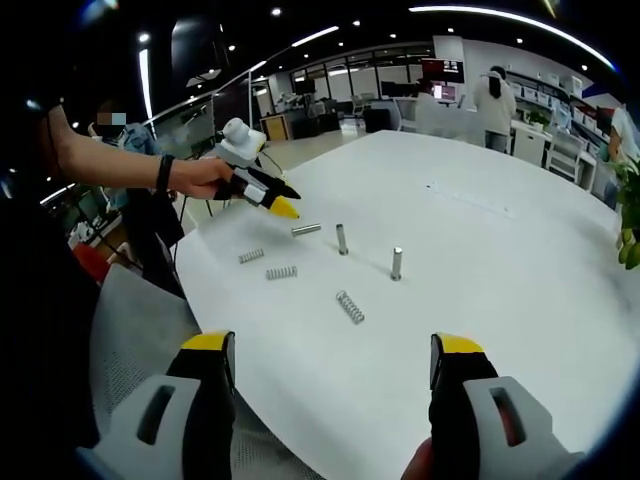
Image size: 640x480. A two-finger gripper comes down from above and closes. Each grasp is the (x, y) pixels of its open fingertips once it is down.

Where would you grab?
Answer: [[335, 288], [366, 327]]

